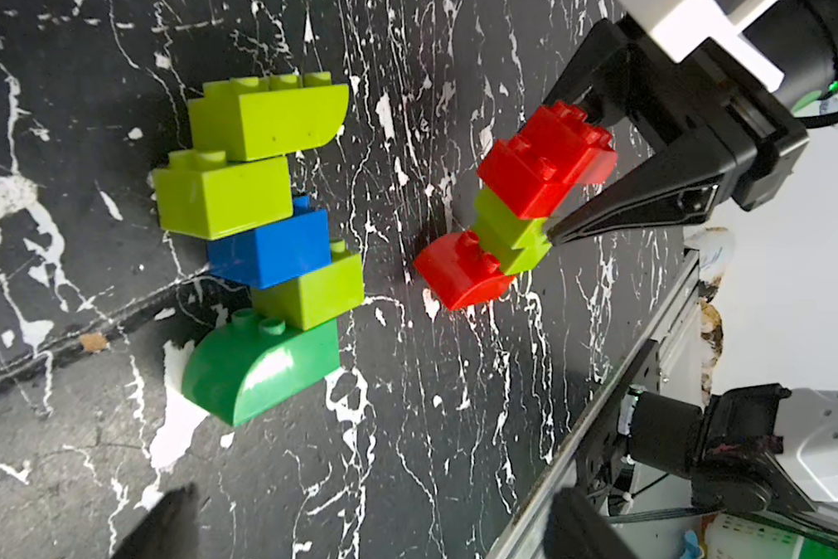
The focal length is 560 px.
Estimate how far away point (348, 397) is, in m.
0.255
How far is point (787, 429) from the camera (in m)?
0.423
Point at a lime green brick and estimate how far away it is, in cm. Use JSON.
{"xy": [281, 114], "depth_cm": 17.7}
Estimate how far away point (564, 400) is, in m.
0.439
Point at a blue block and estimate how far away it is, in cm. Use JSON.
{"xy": [264, 255], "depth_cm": 17.6}
